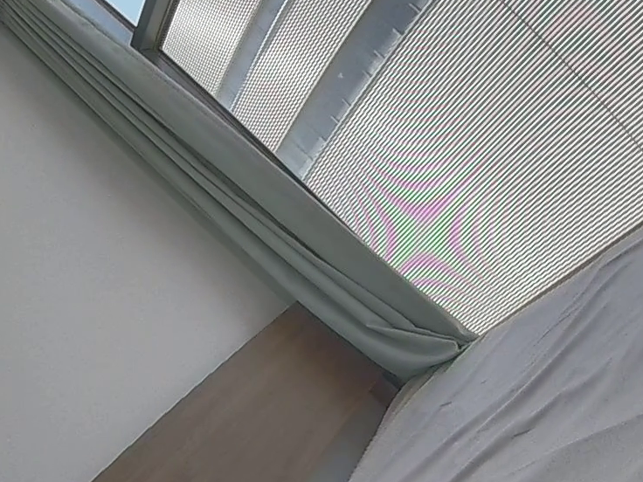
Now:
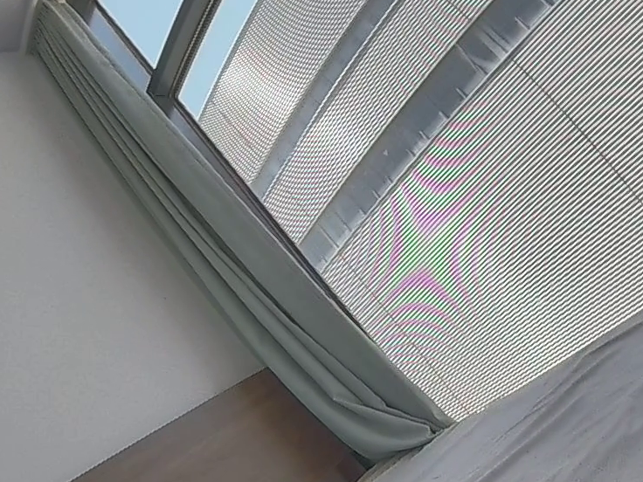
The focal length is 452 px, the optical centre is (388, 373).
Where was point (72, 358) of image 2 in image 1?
[112, 320]
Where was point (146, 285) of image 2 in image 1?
[164, 240]
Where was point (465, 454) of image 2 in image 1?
[504, 361]
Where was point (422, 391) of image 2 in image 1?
[445, 309]
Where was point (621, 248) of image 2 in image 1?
[621, 170]
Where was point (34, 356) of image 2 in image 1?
[74, 325]
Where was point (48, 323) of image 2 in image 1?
[80, 291]
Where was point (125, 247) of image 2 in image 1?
[135, 205]
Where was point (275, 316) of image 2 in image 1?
[301, 254]
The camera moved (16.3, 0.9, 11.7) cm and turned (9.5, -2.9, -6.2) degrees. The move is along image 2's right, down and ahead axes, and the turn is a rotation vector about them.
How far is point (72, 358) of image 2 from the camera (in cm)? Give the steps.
Match in image 1: (112, 320)
Lens distortion: too large to triangulate
Depth ≈ 111.3 cm
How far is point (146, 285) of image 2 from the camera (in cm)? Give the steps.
Match in image 1: (164, 240)
Lens distortion: too large to triangulate
Depth ≈ 138.5 cm
